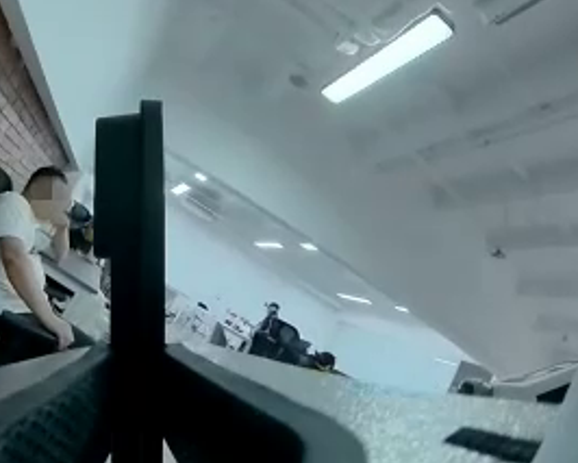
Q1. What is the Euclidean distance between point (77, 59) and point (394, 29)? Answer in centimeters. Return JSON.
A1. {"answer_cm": 191.1}

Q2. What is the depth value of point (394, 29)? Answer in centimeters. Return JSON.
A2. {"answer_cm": 200.9}

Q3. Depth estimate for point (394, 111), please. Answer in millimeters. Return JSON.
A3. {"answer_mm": 3284}

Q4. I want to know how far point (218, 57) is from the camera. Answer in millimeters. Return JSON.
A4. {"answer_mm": 2993}

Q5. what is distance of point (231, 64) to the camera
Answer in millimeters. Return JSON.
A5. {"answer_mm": 3040}

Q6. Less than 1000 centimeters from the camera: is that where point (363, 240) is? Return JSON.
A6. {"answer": true}

